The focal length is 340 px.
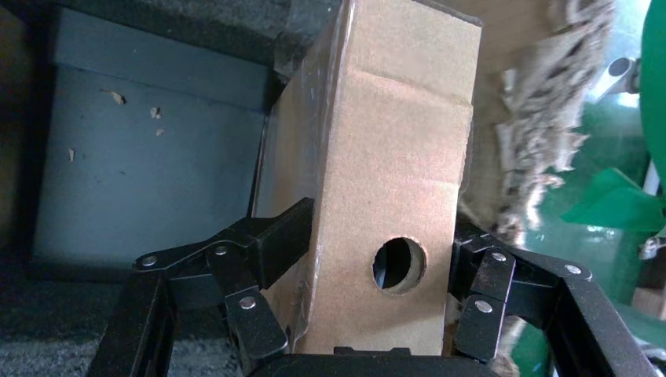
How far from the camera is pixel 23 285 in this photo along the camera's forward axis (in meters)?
0.263

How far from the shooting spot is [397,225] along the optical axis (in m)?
0.120

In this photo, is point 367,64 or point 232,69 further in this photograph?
point 232,69

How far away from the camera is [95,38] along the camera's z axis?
0.258m

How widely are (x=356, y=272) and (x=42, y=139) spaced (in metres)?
0.289

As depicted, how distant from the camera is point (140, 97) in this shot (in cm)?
28.1

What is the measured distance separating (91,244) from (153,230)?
0.162 feet

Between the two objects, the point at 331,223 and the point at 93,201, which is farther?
the point at 93,201

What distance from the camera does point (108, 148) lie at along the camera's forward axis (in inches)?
11.11

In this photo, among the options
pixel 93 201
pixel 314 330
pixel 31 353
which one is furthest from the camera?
pixel 93 201

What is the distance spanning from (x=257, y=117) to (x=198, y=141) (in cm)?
5.6

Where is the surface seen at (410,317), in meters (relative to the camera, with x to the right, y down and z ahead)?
(0.027, 0.045, 0.122)

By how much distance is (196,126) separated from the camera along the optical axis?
0.981 feet

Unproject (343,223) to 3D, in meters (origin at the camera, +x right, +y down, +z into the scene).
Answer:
(0.003, 0.010, 0.116)

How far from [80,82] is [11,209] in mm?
113

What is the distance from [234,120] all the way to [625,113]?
80.9 centimetres

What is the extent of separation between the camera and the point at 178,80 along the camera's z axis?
0.930 ft

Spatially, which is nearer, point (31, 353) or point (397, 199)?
point (397, 199)

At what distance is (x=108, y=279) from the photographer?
11.73 inches

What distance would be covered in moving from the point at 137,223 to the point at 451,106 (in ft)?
0.935

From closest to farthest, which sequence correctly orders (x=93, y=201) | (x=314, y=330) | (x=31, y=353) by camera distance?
(x=314, y=330), (x=31, y=353), (x=93, y=201)

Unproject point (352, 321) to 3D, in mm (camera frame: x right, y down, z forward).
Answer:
(6, 44, 118)

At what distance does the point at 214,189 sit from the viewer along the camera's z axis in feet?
1.034
